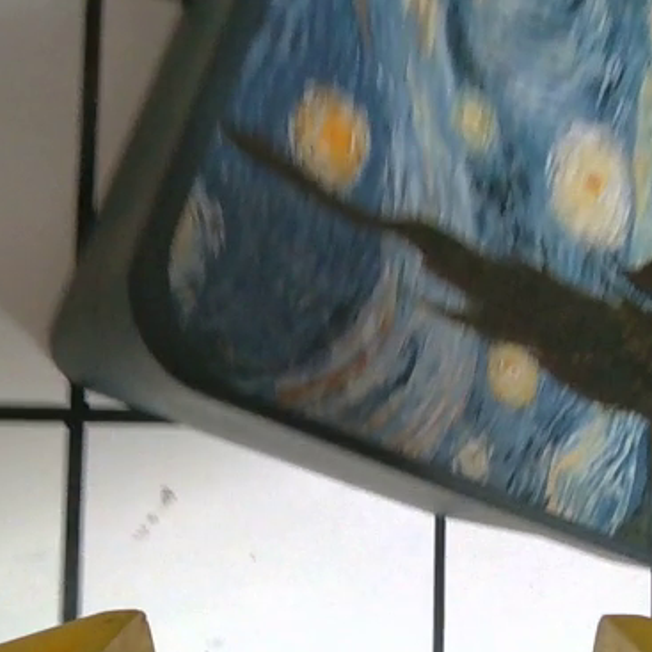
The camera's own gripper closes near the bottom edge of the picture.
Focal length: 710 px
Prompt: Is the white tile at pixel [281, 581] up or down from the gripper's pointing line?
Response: In the gripper's frame, pointing straight at the white tile at pixel [281, 581] requires the gripper to move down.

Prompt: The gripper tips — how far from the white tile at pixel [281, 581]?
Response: The white tile at pixel [281, 581] lies roughly 0.084 metres from the fingertips.

